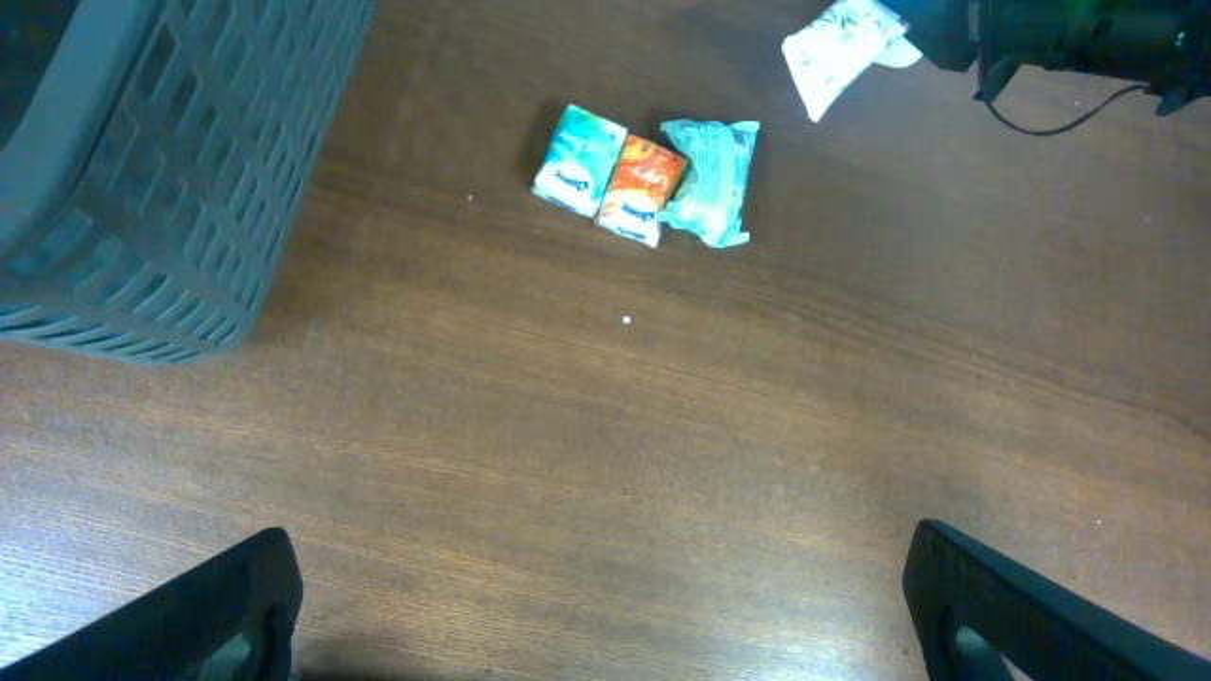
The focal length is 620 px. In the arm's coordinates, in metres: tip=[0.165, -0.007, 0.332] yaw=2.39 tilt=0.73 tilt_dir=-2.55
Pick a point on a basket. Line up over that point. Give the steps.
Basket: at (157, 154)
Going straight down, the gripper lands at: (502, 511)
Gap right in the image: about -0.152 m
Gap up in the image: about 0.140 m
Image right, in the arm's axes = (cos(yaw), sin(yaw)) = (cos(2.39), sin(2.39)) = (-0.731, 0.683)
Image up, in the arm's axes = (-sin(yaw), cos(yaw)) = (-0.683, -0.731)
Move = gap right * image right + gap up * image up = -0.152 * (-0.731, 0.683) + 0.140 * (-0.683, -0.731) = (0.015, -0.206) m
Target = tip + move = (0.165, -0.007) + (0.015, -0.206) = (0.180, -0.213) m
Distance to move = sqrt(0.015^2 + (-0.206)^2) = 0.207 m
Lined up before moving (within 0.02 m)? 0.207 >= 0.02, so no
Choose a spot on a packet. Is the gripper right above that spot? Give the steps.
Packet: at (649, 169)
Going straight down, the gripper lands at: (502, 511)
Gap right in the image: about 0.097 m
Gap up in the image: about 0.254 m
Image right, in the arm's axes = (cos(yaw), sin(yaw)) = (cos(2.39), sin(2.39)) = (-0.731, 0.683)
Image up, in the arm's axes = (-sin(yaw), cos(yaw)) = (-0.683, -0.731)
Move = gap right * image right + gap up * image up = 0.097 * (-0.731, 0.683) + 0.254 * (-0.683, -0.731) = (-0.244, -0.119) m
Target = tip + move = (0.165, -0.007) + (-0.244, -0.119) = (-0.079, -0.126) m
Distance to move = sqrt((-0.244)^2 + (-0.119)^2) = 0.271 m
Lined up (within 0.02 m)? 0.271 >= 0.02, so no
